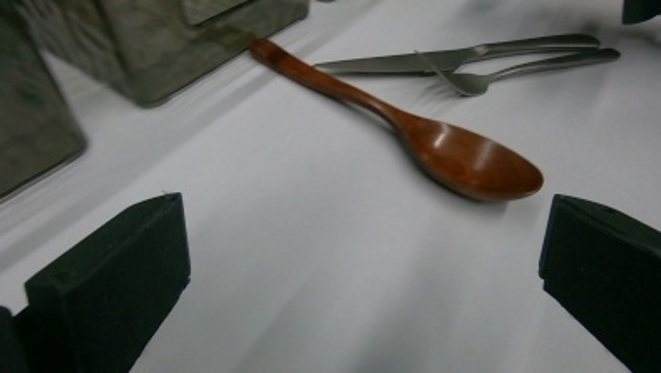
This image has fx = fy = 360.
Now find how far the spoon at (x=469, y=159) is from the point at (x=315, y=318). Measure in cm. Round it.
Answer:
10 cm
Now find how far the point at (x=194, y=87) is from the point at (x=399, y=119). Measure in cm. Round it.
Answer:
12 cm
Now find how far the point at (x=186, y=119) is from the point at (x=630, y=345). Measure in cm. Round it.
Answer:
19 cm
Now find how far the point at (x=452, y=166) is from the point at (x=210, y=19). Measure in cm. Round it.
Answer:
15 cm
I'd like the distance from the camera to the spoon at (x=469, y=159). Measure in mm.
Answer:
175 mm
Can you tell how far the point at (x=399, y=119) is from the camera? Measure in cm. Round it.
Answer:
19 cm
